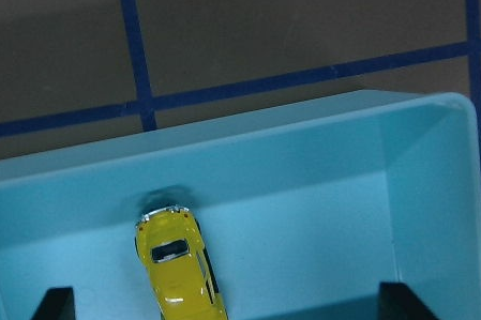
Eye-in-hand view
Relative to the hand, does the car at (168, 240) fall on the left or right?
Left
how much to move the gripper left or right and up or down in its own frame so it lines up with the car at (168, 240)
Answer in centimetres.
2.5 centimetres to the left and 4.4 centimetres down
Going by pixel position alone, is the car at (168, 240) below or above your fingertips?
Above
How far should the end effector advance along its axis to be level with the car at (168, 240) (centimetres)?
Approximately 18.0 centimetres
